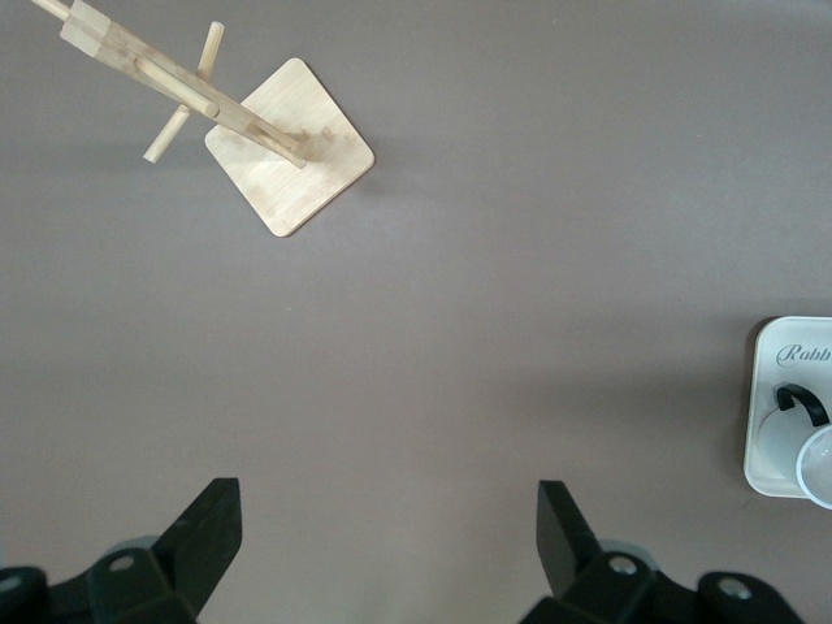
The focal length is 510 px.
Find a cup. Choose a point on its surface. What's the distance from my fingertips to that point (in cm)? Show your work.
Where the fingertips would meet: at (388, 508), depth ≈ 16.4 cm
Cup: at (796, 436), depth ≈ 54.4 cm
Forward = object depth - fingertip depth = 54.4 - 16.4 = 38.0 cm
Right of the fingertips ≈ 42.1 cm
Down from the fingertips ≈ 6.7 cm
Straight-line distance = √(forward² + right² + down²) = √(38.0² + 42.1² + 6.7²) = 57.1 cm
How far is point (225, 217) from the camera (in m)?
0.651
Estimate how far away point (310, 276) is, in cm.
64.8
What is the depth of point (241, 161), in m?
0.632
